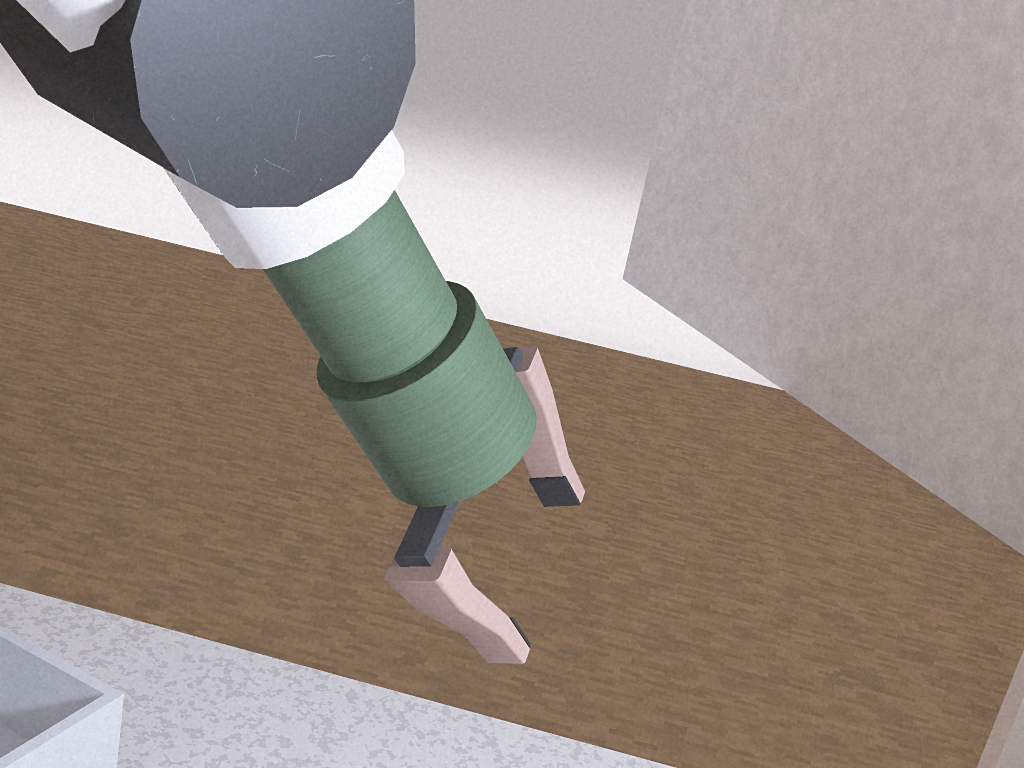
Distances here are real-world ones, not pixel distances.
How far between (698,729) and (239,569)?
1130 mm

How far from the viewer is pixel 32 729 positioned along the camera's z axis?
0.864m

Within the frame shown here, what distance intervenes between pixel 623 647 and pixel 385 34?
2.691 metres

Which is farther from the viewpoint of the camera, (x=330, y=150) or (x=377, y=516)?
(x=377, y=516)

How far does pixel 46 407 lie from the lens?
3531 mm

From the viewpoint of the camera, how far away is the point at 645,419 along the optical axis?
4373mm

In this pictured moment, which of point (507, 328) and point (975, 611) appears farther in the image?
point (507, 328)

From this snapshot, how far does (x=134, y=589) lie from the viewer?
2.760 meters

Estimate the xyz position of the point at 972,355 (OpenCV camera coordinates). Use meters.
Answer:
(1.542, -0.095, 4.103)

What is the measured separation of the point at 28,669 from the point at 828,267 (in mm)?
4255

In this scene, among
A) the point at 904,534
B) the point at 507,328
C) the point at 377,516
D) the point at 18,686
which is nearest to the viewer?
the point at 18,686

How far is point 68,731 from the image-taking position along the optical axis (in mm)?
783

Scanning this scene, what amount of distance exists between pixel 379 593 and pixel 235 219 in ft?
8.646

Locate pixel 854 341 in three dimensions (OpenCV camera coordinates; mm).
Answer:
(1290, -160, 4616)

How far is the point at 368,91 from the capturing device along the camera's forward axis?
36.4 centimetres

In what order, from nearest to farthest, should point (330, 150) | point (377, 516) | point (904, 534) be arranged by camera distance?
1. point (330, 150)
2. point (377, 516)
3. point (904, 534)

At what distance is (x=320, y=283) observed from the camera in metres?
0.402

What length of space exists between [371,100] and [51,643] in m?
0.755

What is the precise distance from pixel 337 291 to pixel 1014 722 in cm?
231.5

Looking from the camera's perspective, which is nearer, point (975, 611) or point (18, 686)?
point (18, 686)

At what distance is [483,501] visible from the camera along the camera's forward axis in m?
3.513

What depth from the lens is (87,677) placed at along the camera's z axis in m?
0.832

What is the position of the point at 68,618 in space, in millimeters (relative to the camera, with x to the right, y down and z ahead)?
(-368, 194, 1017)
